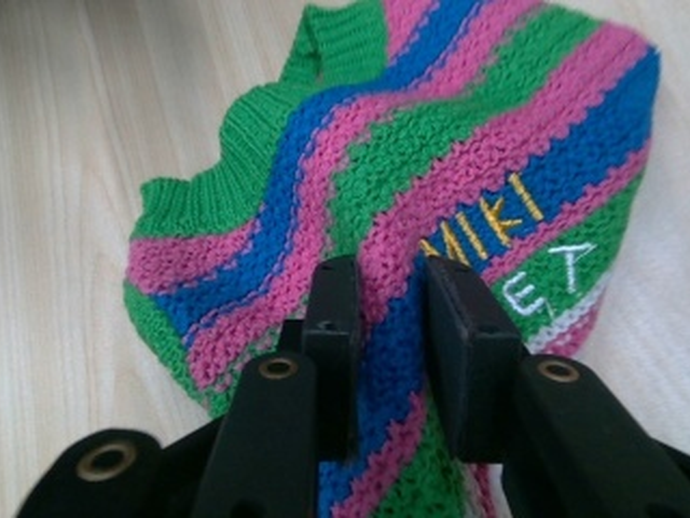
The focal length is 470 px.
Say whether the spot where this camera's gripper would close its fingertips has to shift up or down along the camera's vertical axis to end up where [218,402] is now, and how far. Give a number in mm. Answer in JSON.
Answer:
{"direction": "down", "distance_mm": 25}

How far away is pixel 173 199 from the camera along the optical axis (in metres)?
0.134

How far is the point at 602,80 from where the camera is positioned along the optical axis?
10.1cm

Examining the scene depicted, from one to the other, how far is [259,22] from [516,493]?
18.3cm

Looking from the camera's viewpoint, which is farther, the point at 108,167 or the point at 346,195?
the point at 108,167

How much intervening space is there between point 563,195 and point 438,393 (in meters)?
0.048

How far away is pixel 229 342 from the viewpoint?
0.346ft

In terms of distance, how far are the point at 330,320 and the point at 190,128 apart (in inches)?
5.24

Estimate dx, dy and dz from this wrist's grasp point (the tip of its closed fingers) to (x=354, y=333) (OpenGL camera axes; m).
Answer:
(-0.007, -0.005, 0.041)

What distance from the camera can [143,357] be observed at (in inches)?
6.08

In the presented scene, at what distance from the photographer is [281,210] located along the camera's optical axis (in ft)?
0.364

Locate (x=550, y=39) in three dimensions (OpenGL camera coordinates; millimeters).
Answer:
(50, 53, -112)

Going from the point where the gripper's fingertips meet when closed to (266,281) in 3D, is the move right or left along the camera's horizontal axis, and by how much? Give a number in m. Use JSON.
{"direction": "left", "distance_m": 0.027}

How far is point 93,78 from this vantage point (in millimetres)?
197

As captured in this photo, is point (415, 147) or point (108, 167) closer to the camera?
point (415, 147)

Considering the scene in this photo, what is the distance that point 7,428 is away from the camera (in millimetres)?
158

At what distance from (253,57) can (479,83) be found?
10.2cm

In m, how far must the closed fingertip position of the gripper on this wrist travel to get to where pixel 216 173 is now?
0.057

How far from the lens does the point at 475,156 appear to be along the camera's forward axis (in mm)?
98

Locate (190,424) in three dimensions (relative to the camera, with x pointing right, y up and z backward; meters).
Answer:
(-0.046, -0.050, -0.140)

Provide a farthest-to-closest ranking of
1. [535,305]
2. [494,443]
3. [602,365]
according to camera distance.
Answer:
[602,365], [535,305], [494,443]

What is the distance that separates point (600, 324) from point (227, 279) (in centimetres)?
10.0

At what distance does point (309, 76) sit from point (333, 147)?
0.075 metres

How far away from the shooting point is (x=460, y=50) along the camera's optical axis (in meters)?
0.123

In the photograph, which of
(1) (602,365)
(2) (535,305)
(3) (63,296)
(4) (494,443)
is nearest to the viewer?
(4) (494,443)

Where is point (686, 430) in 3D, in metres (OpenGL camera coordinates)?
(0.085, -0.043, -0.115)

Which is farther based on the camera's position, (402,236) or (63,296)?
(63,296)
